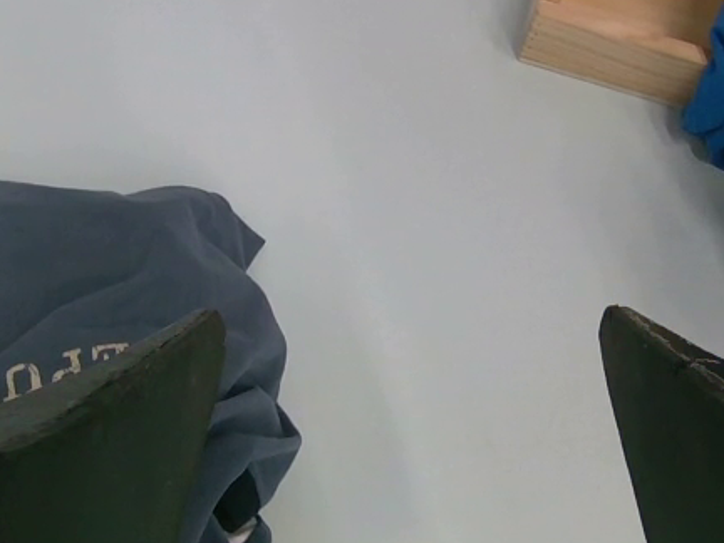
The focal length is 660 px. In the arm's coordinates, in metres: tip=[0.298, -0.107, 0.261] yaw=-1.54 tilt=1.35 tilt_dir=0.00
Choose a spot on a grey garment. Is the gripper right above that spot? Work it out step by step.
Grey garment: pixel (12, 285)
Going straight down, the gripper lands at: (358, 478)
Offset right in the picture: about -0.178 m
Offset up in the picture: about 0.078 m
Picture right, in the arm's axes = (cos(yaw), sin(yaw)) = (cos(-1.54), sin(-1.54)) = (0.031, -1.000)
Picture up, in the arm's axes = (-sin(yaw), cos(yaw)) = (1.000, 0.031)
Move = offset right * picture right + offset up * picture up = -0.178 * (0.031, -1.000) + 0.078 * (1.000, 0.031) = (0.072, 0.180) m
Goal = tip + move = (0.298, -0.107) + (0.072, 0.180) = (0.370, 0.073) m
Distance to move = sqrt(0.072^2 + 0.180^2) = 0.194 m
Lined up (within 0.02 m)? 0.194 >= 0.02, so no
